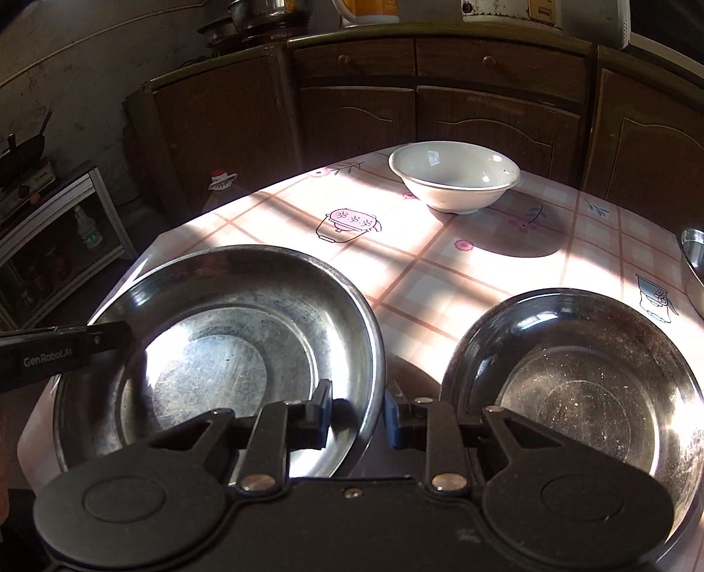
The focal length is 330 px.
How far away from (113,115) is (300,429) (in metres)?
1.968

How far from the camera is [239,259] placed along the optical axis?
0.202 meters

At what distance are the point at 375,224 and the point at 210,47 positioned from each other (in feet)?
4.616

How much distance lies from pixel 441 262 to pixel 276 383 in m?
0.196

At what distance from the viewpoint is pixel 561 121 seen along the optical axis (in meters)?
0.466

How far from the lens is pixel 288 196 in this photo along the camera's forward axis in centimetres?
39.6

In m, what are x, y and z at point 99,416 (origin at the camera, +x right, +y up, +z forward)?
(-0.151, -0.064, 0.144)

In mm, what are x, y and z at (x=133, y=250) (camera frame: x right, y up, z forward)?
(-893, 240, 1108)

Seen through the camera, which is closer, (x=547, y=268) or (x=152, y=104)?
(x=547, y=268)

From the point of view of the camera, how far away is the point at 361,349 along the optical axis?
0.155 meters

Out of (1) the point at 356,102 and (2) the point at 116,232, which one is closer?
(1) the point at 356,102

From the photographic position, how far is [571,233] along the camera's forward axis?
314 millimetres

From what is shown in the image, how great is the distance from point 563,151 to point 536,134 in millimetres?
66

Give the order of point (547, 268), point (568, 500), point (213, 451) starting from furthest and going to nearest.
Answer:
point (547, 268) → point (213, 451) → point (568, 500)

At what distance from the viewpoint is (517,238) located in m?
0.315

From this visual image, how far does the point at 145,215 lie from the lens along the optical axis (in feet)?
4.968

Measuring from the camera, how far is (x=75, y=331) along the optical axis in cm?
14.9

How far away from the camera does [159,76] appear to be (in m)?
0.682

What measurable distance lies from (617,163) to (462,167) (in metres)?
0.384

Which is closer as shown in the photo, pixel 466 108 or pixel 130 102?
pixel 466 108

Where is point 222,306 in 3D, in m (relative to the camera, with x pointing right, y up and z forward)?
(-0.088, 0.002, 0.208)

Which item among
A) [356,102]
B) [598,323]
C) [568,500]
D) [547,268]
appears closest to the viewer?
[568,500]

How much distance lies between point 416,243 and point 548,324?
0.155 metres
